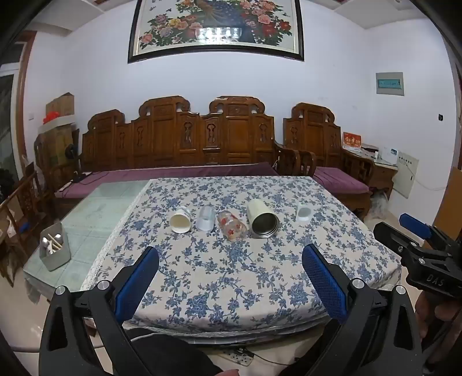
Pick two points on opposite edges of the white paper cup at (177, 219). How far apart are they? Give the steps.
Real span ≈ 7.0 cm
Opposite edges: (169, 219), (191, 219)
Span in the image = 191 − 169 = 22 px
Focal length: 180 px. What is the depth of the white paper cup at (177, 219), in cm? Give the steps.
Depth = focal length × real span / span in the image = 180 × 7.0 / 22 = 57.3 cm
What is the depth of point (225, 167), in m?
1.52
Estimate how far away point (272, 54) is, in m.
1.31
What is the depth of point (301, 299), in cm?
33.8
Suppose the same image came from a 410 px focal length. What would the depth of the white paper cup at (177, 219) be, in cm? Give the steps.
Depth = focal length × real span / span in the image = 410 × 7.0 / 22 = 130.5 cm
